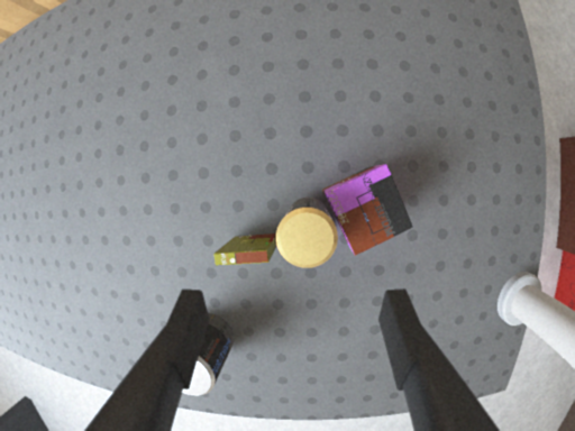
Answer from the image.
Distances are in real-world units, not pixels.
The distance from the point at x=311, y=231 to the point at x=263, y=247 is 8.1 centimeters.
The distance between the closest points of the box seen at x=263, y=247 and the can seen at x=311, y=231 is 1.9 centimeters.
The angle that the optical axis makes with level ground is 81 deg.
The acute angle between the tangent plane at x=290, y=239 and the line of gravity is 90 deg.
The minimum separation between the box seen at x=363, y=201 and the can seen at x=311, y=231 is 0.5 centimeters.
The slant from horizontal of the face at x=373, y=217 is 0 deg.
